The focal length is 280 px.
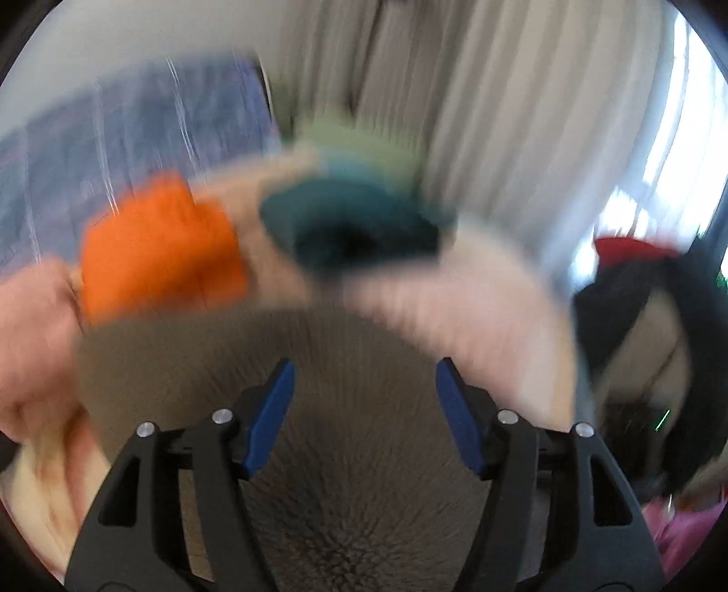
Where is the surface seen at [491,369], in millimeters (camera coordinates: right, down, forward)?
(153, 96, 306)

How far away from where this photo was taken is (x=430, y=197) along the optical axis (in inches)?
41.17

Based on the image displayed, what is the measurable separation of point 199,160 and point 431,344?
34.71 inches

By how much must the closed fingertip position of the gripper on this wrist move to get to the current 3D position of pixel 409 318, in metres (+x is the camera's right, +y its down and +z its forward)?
(0.055, 0.001, 0.214)

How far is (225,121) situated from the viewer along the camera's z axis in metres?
0.763

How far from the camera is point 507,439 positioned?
0.062m

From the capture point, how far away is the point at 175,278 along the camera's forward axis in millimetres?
266

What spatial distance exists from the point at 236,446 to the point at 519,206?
1039 millimetres

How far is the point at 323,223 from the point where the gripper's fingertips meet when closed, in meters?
0.235

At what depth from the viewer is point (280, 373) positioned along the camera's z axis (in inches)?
3.94

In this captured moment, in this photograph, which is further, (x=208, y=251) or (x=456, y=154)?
(x=456, y=154)

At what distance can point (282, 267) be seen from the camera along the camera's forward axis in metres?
0.400

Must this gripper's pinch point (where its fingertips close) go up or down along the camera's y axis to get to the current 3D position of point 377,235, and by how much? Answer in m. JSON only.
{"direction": "up", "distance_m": 0.107}

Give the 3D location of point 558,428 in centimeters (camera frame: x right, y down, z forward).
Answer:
(24.7, 17.6, 26.0)

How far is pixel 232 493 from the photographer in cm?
4.4

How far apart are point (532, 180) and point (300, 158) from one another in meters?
0.757

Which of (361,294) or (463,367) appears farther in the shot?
(361,294)

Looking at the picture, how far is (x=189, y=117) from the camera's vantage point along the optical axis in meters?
0.664

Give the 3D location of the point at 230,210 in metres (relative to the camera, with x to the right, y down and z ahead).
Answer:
(-0.281, -0.167, 0.522)

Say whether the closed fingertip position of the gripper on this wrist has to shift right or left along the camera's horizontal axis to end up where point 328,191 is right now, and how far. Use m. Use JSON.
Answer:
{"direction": "left", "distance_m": 0.050}

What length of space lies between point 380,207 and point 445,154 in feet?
2.398

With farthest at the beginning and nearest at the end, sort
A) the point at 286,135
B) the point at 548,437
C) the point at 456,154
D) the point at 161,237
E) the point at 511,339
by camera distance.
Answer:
1. the point at 286,135
2. the point at 456,154
3. the point at 511,339
4. the point at 161,237
5. the point at 548,437

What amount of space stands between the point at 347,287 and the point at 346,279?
0.012 meters

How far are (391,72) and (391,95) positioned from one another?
3.97 inches

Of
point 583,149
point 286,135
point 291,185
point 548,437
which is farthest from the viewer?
point 286,135

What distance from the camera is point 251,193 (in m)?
0.567
